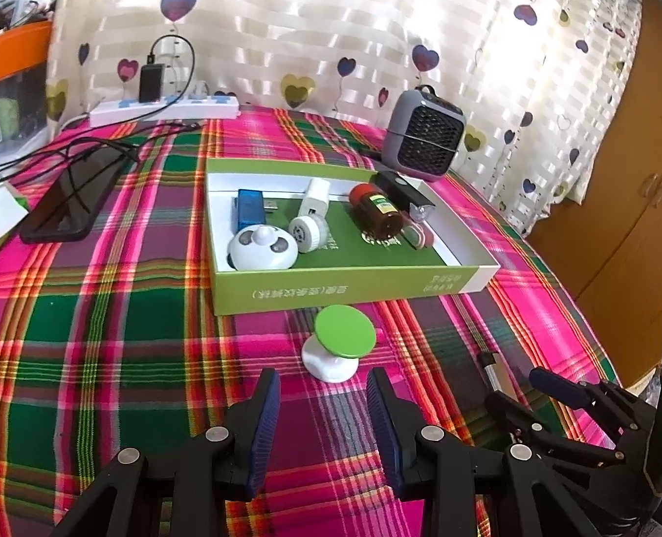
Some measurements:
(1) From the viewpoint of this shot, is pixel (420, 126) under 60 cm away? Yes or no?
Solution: Yes.
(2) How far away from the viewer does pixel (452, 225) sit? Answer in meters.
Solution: 0.298 m.
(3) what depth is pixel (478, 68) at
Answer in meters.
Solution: 0.548 m.
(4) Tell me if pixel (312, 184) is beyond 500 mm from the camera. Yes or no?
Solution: No.
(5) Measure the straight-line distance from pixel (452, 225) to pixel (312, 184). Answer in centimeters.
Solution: 15.5 cm.
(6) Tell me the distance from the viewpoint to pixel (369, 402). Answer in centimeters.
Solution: 10.5 cm.
